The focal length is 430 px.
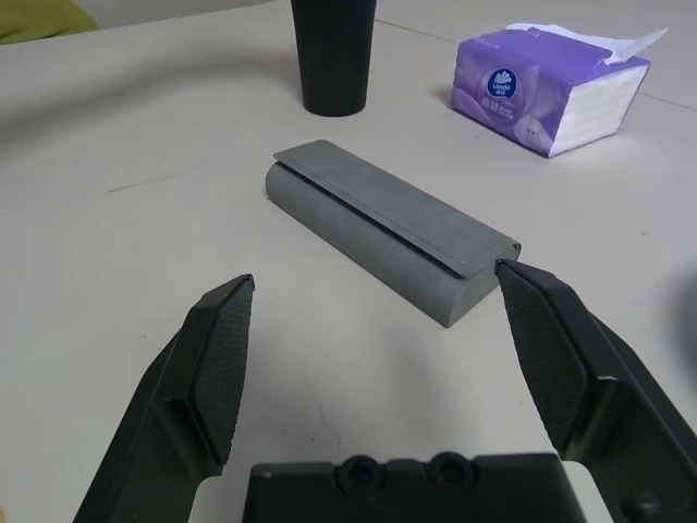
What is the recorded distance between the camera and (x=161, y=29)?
609 mm

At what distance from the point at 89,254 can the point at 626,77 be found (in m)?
0.405

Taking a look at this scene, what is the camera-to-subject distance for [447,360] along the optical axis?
0.200 m

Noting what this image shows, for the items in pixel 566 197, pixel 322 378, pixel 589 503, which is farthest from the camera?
pixel 566 197

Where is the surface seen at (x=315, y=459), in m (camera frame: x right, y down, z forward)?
(-0.011, 0.077, 0.165)

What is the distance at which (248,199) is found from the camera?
299 mm

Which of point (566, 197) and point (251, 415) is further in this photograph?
point (566, 197)

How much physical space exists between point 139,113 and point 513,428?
0.403 m

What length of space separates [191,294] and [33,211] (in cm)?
14.7

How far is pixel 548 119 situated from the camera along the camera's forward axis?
0.326 meters

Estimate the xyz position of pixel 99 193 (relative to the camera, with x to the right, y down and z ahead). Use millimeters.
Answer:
(-173, -48, 302)

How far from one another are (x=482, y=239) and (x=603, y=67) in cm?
20.5

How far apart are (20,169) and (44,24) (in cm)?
66.8

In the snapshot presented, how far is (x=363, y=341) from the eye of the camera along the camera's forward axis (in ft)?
0.683

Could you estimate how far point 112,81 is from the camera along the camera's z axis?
0.461 m

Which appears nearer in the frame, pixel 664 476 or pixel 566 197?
pixel 664 476

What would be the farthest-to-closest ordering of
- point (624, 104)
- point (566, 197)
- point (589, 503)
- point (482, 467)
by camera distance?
1. point (624, 104)
2. point (566, 197)
3. point (589, 503)
4. point (482, 467)

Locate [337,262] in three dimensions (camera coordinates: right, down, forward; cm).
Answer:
(-0.3, 0.1, 25.1)

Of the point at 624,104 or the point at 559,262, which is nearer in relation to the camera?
the point at 559,262

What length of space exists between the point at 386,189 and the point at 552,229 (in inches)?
4.47

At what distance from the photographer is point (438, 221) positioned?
0.234m

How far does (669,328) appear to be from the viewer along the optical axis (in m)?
0.214

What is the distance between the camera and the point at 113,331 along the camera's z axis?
0.212 m
